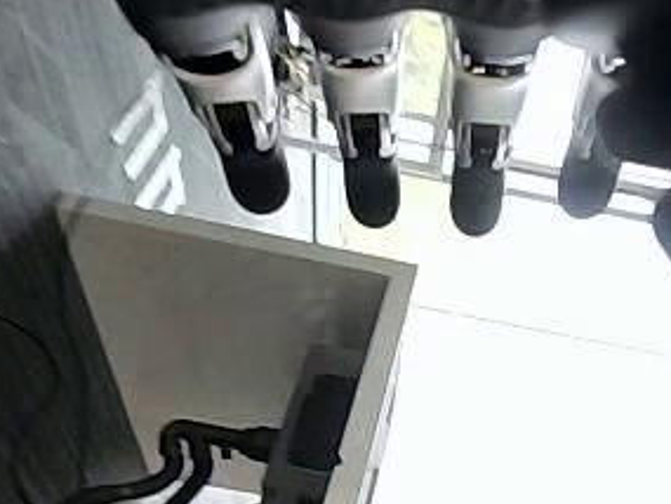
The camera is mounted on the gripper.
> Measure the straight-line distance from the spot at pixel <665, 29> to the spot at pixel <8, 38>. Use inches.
49.3in
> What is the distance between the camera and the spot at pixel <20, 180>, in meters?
1.267m
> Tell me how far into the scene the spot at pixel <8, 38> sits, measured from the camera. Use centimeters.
119.6cm
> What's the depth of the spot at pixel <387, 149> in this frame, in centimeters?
18.5cm
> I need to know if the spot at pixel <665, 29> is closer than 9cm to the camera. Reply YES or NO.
YES
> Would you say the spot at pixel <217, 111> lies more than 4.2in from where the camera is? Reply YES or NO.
YES
